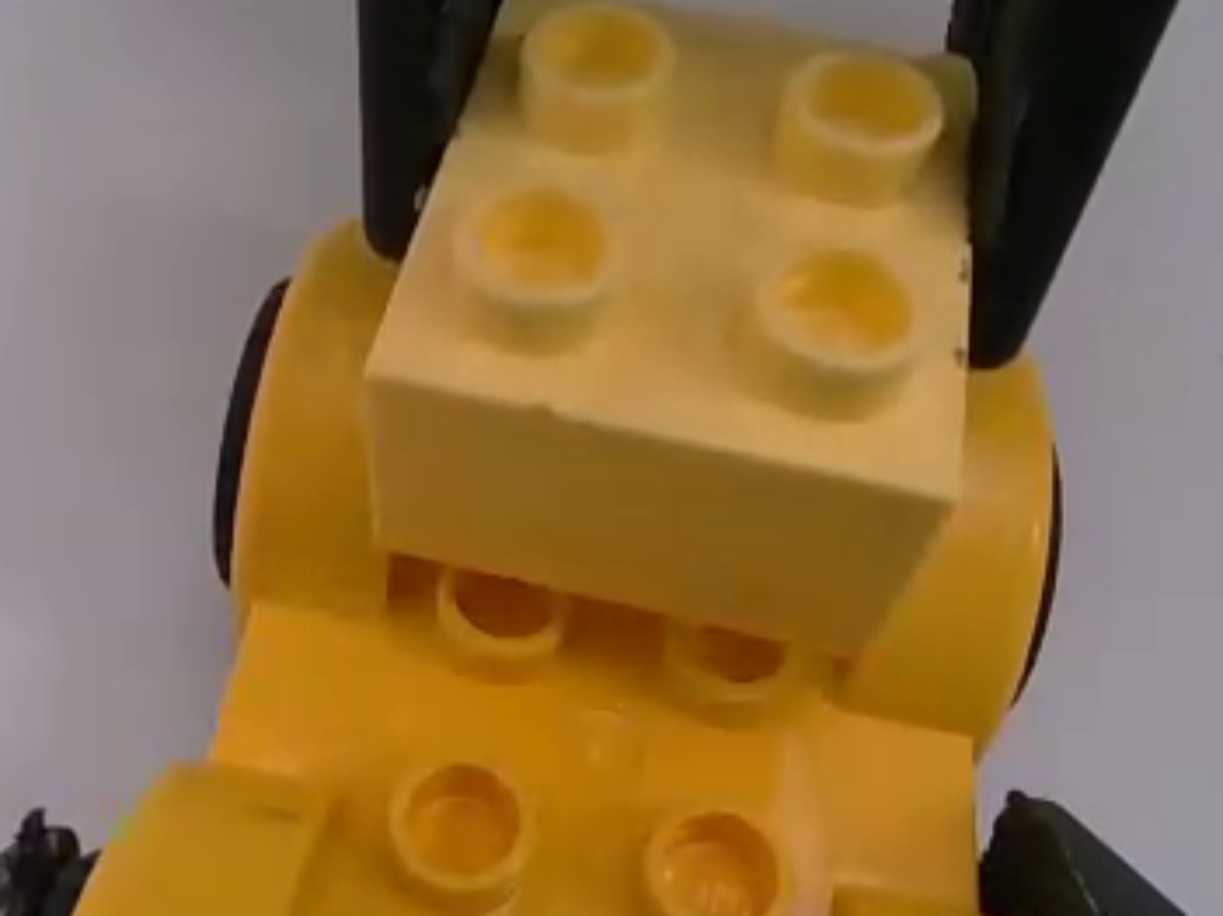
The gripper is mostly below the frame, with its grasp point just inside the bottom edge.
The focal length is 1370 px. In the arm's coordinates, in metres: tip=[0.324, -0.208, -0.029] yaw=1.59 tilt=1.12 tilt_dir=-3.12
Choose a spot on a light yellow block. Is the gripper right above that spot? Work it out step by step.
Light yellow block: at (684, 294)
Going straight down, the gripper lands at: (479, 903)
Gap right in the picture ≈ 0.011 m
Gap up in the picture ≈ 0.024 m
Picture right, in the arm's axes = (cos(yaw), sin(yaw)) = (cos(1.59), sin(1.59)) = (-0.019, 1.000)
Picture up, in the arm's axes = (-sin(yaw), cos(yaw)) = (-1.000, -0.019)
Move = gap right × picture right + gap up × picture up = 0.011 × (-0.019, 1.000) + 0.024 × (-1.000, -0.019) = (-0.024, 0.011) m
Goal = tip + move = (0.324, -0.208) + (-0.024, 0.011) = (0.300, -0.197) m
Length of the move = √((-0.024)² + 0.011²) = 0.026 m
Lined up (within 0.02 m)? 0.026 ≥ 0.02, so no
